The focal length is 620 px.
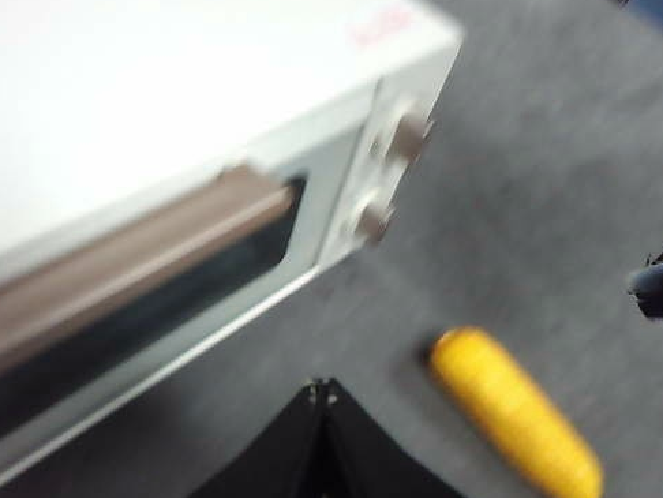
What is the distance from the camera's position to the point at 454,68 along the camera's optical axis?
66.5 cm

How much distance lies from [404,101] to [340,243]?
0.124 meters

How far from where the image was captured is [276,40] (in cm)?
28.8

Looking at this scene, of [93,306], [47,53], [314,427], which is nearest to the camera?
[314,427]

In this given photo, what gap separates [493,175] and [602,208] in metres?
0.106

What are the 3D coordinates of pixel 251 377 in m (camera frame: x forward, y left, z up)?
(0.405, 0.053, -0.085)

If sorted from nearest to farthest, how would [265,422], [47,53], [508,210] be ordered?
[47,53], [265,422], [508,210]

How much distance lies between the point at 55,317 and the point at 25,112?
0.275 ft

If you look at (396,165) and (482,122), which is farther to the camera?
(482,122)

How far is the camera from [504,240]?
1.735 feet

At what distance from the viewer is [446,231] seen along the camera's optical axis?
0.522m

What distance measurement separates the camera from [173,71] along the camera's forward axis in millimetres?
260

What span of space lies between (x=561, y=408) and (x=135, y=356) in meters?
0.296

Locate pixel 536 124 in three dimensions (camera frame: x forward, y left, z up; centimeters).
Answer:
(63.6, -20.7, 12.5)

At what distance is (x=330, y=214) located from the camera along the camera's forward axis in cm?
37.7

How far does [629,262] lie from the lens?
543 millimetres

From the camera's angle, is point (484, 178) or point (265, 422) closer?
point (265, 422)

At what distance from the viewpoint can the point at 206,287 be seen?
1.076 feet

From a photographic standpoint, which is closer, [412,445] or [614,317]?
[412,445]

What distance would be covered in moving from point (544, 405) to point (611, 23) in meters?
0.589

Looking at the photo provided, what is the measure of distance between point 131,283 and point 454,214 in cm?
37.2

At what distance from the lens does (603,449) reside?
1.403 feet

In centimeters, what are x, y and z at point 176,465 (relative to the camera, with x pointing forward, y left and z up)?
(36.0, 9.1, -12.8)
